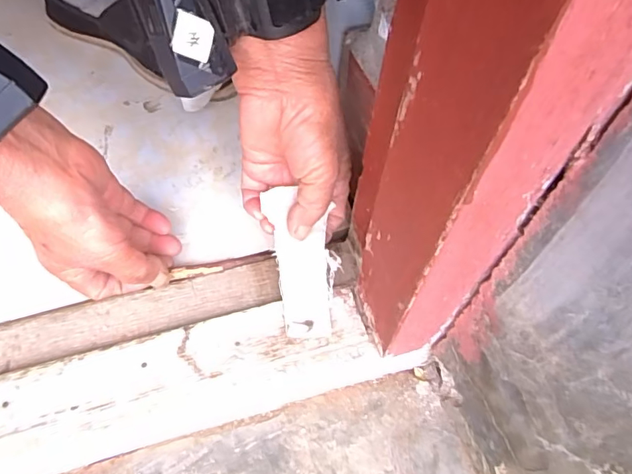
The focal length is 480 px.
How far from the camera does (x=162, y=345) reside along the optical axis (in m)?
0.30

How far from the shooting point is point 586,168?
17.1cm

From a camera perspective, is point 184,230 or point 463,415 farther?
point 184,230

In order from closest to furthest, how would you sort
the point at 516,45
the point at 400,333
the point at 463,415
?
the point at 516,45, the point at 400,333, the point at 463,415

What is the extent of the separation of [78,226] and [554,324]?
9.55 inches

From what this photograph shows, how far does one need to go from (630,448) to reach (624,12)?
15.5cm

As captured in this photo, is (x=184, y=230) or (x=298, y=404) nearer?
(x=298, y=404)

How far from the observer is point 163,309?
1.059 ft

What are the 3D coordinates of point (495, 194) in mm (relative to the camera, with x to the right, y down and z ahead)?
(65, -15, 179)

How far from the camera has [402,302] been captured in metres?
0.25

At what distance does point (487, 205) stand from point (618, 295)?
5.4 cm

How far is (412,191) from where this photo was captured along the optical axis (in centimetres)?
21.2

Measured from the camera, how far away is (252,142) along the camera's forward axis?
301mm

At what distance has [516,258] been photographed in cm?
21.7

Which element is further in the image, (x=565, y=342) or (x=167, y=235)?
(x=167, y=235)

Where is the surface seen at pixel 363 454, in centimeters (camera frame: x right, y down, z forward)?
(3.1, 14.4, 31.5)

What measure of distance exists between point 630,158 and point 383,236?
4.85 inches

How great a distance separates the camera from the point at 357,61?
1.031 ft

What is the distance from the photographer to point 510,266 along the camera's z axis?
0.729ft

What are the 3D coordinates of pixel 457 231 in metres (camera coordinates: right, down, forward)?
(0.056, -0.002, 0.192)

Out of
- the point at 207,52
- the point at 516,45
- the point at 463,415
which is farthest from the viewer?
the point at 463,415

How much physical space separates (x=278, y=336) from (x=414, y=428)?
11.4 centimetres

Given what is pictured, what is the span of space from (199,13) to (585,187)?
0.609 feet
